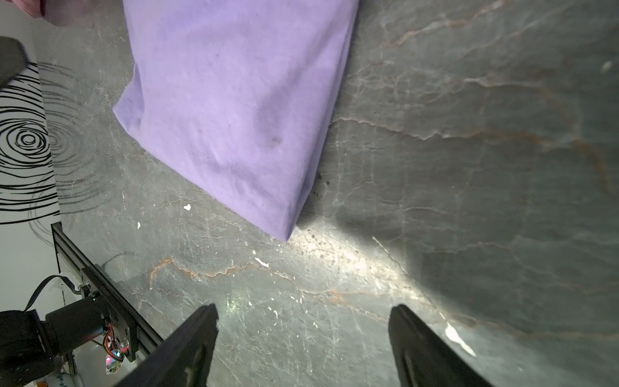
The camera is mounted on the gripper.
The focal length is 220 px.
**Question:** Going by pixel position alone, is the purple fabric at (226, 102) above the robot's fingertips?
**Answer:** Yes.

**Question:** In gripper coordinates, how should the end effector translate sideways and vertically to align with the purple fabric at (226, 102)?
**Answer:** Left: 4.5 centimeters, up: 7.6 centimeters.

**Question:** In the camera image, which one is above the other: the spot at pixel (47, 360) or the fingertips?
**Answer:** The fingertips.

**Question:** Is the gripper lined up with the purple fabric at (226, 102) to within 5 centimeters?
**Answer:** No.

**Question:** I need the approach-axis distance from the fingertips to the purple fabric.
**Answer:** About 7.0 centimeters.

